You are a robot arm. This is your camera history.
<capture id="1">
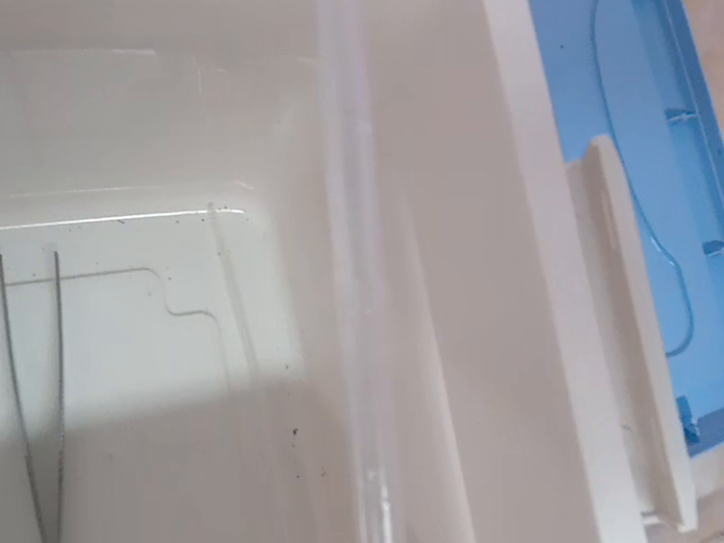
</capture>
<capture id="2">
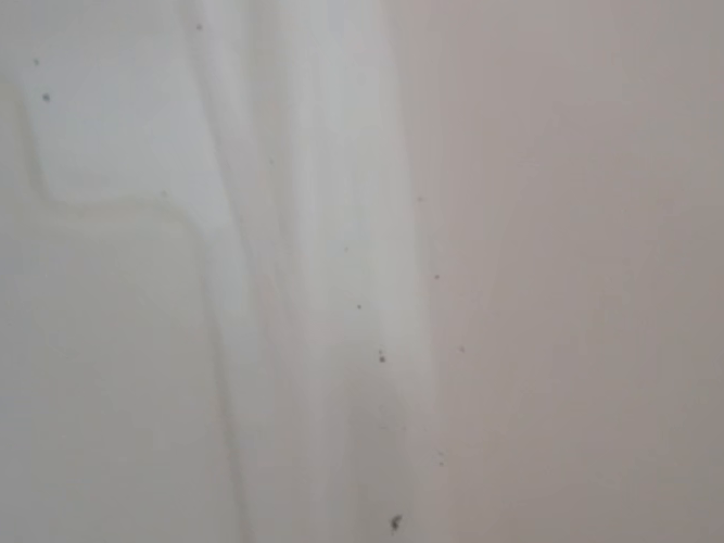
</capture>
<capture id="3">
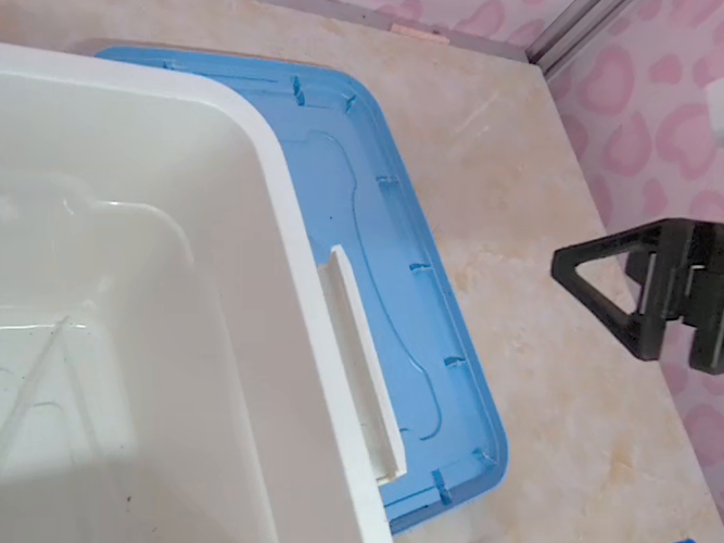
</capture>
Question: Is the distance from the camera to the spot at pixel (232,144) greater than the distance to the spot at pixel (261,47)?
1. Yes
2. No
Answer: 2. No

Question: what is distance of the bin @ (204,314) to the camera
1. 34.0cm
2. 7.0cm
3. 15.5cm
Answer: 1. 34.0cm

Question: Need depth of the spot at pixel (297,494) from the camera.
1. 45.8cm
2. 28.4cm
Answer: 2. 28.4cm

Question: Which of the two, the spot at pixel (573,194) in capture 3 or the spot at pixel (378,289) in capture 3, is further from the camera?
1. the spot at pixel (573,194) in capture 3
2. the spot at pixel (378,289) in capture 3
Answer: 1. the spot at pixel (573,194) in capture 3

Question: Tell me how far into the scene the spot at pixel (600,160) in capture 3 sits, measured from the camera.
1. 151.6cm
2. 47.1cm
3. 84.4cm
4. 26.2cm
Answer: 3. 84.4cm

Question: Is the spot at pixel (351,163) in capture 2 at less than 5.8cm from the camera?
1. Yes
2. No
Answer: 2. No

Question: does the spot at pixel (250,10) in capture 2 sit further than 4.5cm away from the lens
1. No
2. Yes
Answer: 2. Yes

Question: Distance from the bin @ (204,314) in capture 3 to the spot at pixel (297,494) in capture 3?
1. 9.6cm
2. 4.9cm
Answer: 1. 9.6cm

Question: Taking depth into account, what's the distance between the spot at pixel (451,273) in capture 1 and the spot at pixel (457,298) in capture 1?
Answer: 0.7cm.

